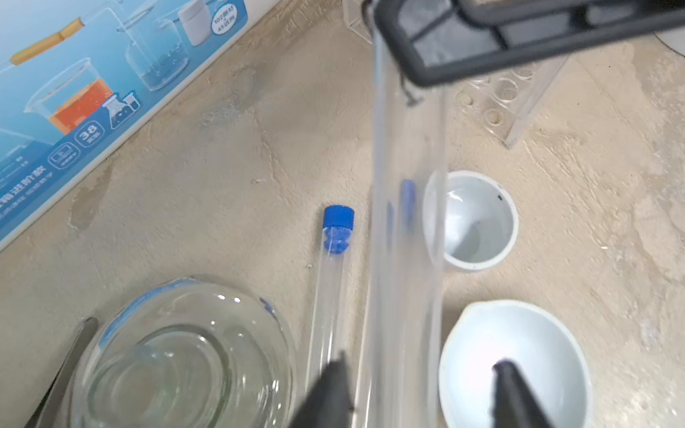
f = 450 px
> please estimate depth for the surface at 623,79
Approximately 10.4 inches
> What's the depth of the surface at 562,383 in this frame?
Approximately 8.0 inches
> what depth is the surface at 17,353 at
Approximately 9.6 inches
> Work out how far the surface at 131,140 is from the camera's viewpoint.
Approximately 10.8 inches
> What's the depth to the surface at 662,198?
Approximately 9.4 inches
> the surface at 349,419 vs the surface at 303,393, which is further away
The surface at 303,393
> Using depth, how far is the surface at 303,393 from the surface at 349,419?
Approximately 5.2 inches
